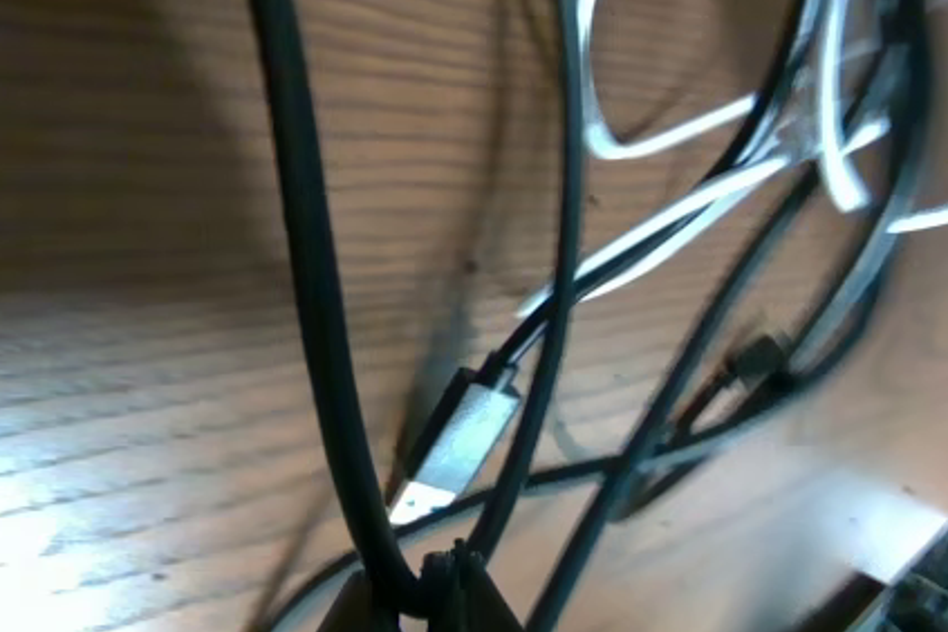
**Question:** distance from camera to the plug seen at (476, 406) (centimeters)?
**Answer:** 16.8

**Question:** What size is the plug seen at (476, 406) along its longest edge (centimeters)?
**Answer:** 3.8

